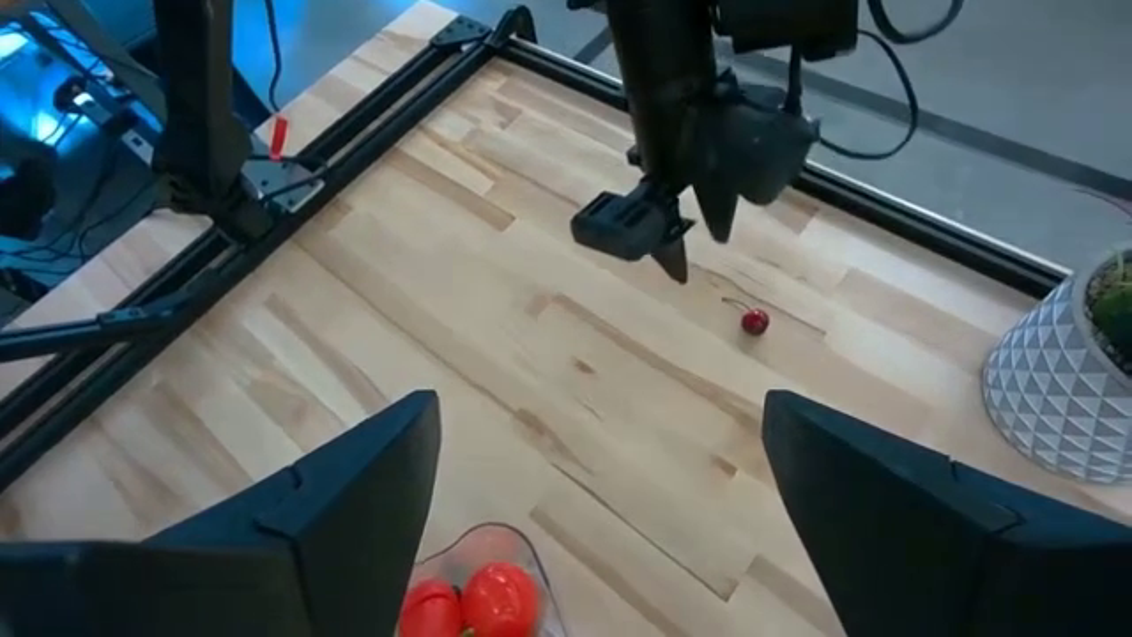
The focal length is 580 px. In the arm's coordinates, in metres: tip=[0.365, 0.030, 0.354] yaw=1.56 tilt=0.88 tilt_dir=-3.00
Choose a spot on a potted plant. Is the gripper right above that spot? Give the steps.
Potted plant: pixel (1058, 361)
Spot straight below the gripper: (669, 578)
Gap right in the picture ~ 0.257 m
Gap up in the picture ~ 0.114 m
Picture right, in the arm's axes = (cos(yaw), sin(yaw)) = (cos(1.56), sin(1.56)) = (0.011, 1.000)
Picture up, in the arm's axes = (-sin(yaw), cos(yaw)) = (-1.000, 0.011)
Move = gap right * picture right + gap up * picture up = 0.257 * (0.011, 1.000) + 0.114 * (-1.000, 0.011) = (-0.111, 0.258) m
Target = tip + move = (0.365, 0.030) + (-0.111, 0.258) = (0.254, 0.288) m
Distance to move = sqrt((-0.111)**2 + 0.258**2) = 0.281 m
Lined up (within 0.02 m)? 0.281 >= 0.02, so no
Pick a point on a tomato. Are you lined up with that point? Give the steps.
Tomato: pixel (501, 595)
Spot straight below the gripper: (669, 578)
Gap right in the picture ~ -0.113 m
Gap up in the picture ~ -0.013 m
Picture right, in the arm's axes = (cos(yaw), sin(yaw)) = (cos(1.56), sin(1.56)) = (0.011, 1.000)
Picture up, in the arm's axes = (-sin(yaw), cos(yaw)) = (-1.000, 0.011)
Move = gap right * picture right + gap up * picture up = -0.113 * (0.011, 1.000) + (-0.013) * (-1.000, 0.011) = (0.012, -0.113) m
Target = tip + move = (0.365, 0.030) + (0.012, -0.113) = (0.377, -0.083) m
Distance to move = sqrt(0.012**2 + (-0.113)**2) = 0.114 m
Lined up (within 0.02 m)? 0.114 >= 0.02, so no
